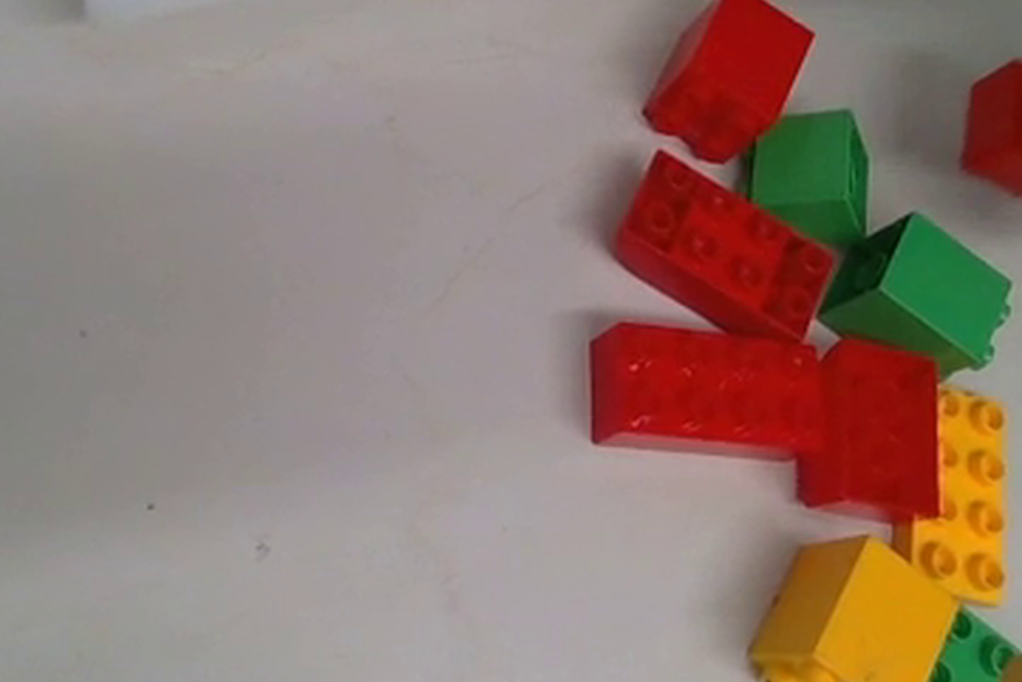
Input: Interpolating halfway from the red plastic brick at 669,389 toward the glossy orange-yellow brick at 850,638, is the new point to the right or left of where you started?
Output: right
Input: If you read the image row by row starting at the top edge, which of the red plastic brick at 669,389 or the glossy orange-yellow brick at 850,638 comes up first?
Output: the red plastic brick
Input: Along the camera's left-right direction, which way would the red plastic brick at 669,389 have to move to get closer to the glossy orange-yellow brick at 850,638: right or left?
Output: right
